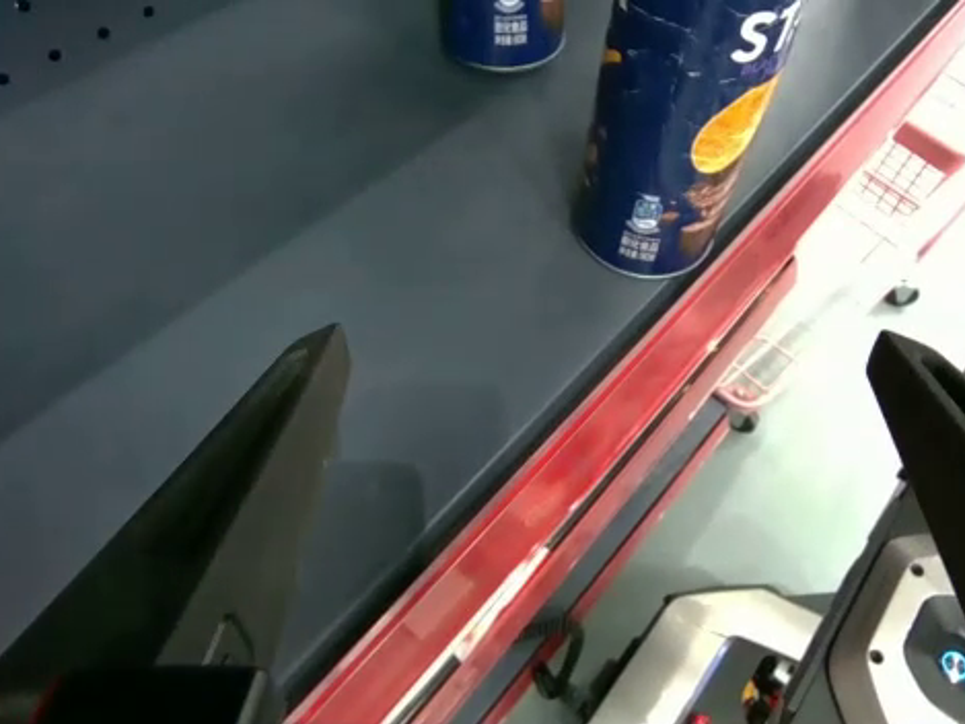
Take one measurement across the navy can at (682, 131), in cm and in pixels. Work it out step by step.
Actual size ~ 6.1 cm
Opposite edges: (594, 115), (747, 144)
Apparent size = sqrt((747 - 594)**2 + (144 - 115)**2) = 156 px
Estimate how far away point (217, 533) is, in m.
0.083
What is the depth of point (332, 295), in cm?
28.8
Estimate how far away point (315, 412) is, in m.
0.113
